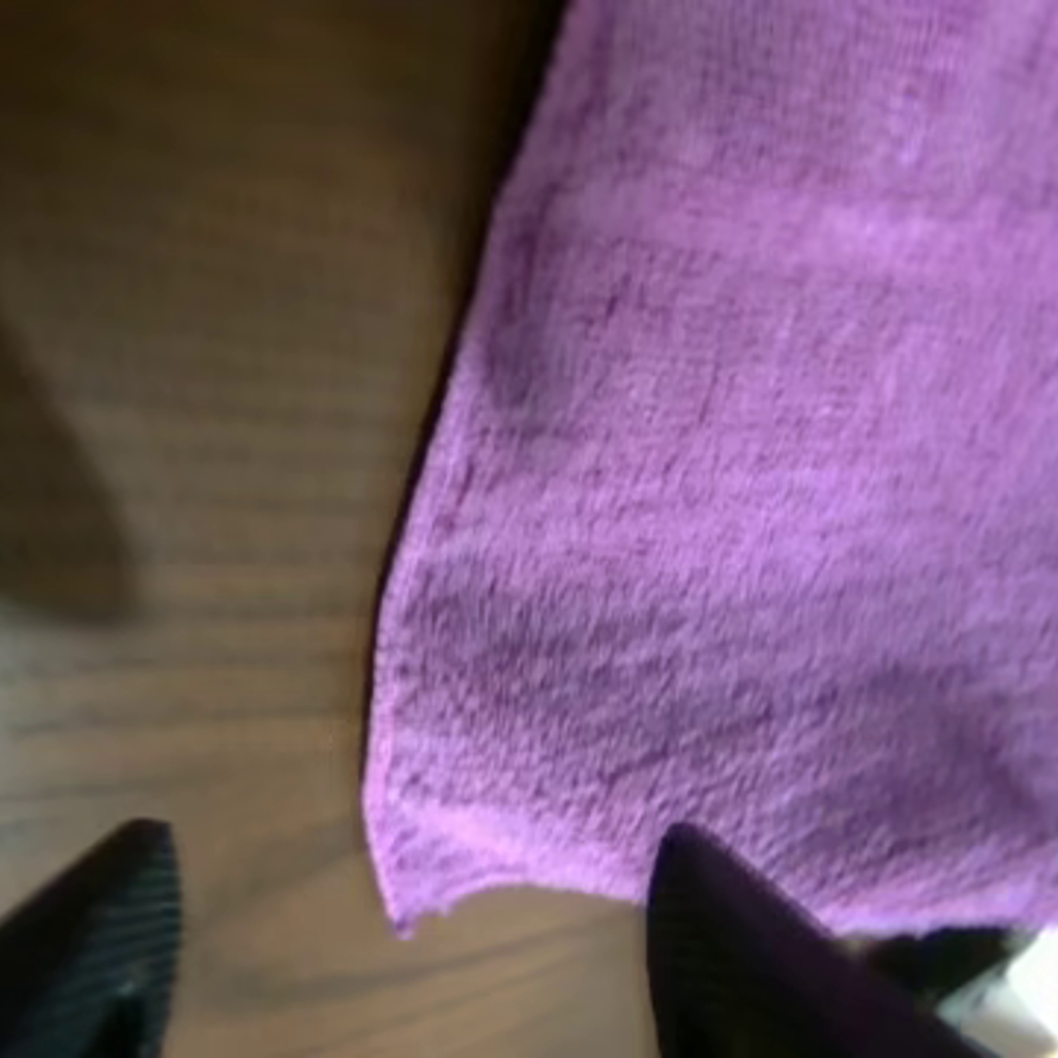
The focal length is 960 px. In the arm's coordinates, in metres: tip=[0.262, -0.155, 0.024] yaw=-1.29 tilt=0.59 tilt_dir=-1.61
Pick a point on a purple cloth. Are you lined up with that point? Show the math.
Purple cloth: at (862, 589)
Where the gripper would land: (239, 648)
Gap right in the picture ≈ 0.121 m
Gap up in the picture ≈ -0.033 m, ignoring height (the point only appears above the landing spot because of the viewpoint)
Picture right, in the arm's axes = (cos(yaw), sin(yaw)) = (cos(-1.29), sin(-1.29)) = (0.277, -0.961)
Picture up, in the arm's axes = (-sin(yaw), cos(yaw)) = (0.961, 0.277)
Move = gap right * picture right + gap up * picture up = 0.121 * (0.277, -0.961) + (-0.033) * (0.961, 0.277) = (0.002, -0.125) m
Goal = tip + move = (0.262, -0.155) + (0.002, -0.125) = (0.264, -0.280) m
Length of the move = sqrt(0.002^2 + (-0.125)^2) = 0.125 m
Lined up (within 0.02 m)? 0.125 >= 0.02, so no
